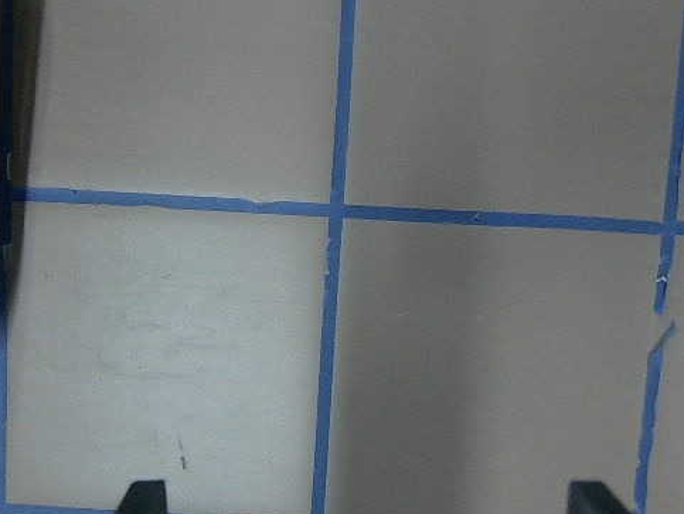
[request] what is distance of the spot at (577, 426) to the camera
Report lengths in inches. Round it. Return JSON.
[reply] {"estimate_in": 19}
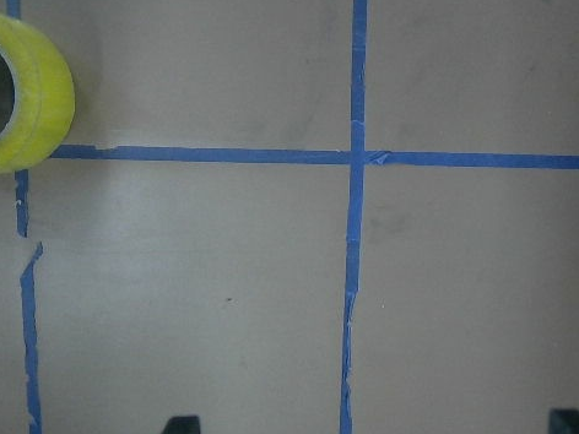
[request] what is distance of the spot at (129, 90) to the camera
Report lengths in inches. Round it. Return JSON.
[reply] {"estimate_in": 16}
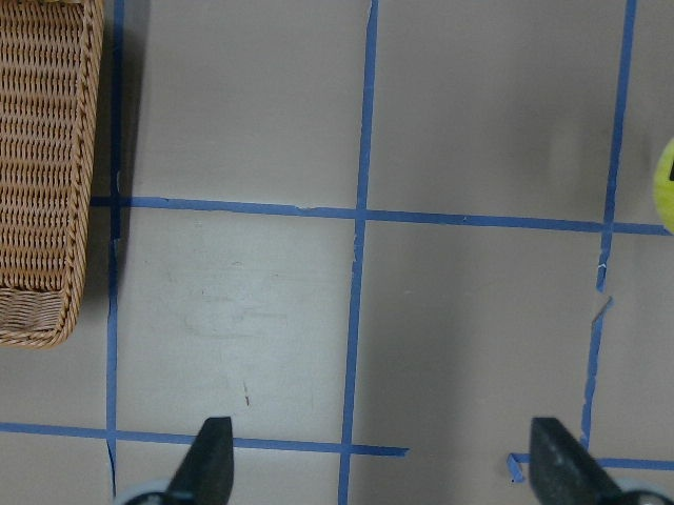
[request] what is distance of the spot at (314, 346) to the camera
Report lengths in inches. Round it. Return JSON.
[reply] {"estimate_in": 19}
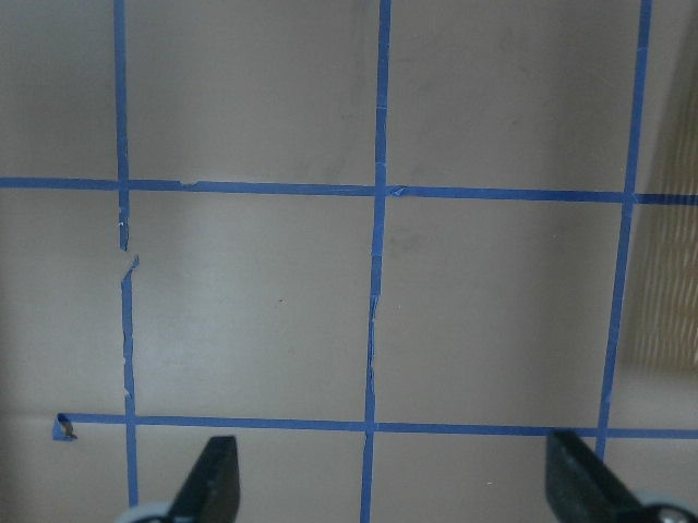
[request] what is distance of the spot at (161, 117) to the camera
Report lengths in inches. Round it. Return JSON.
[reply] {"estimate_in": 19}
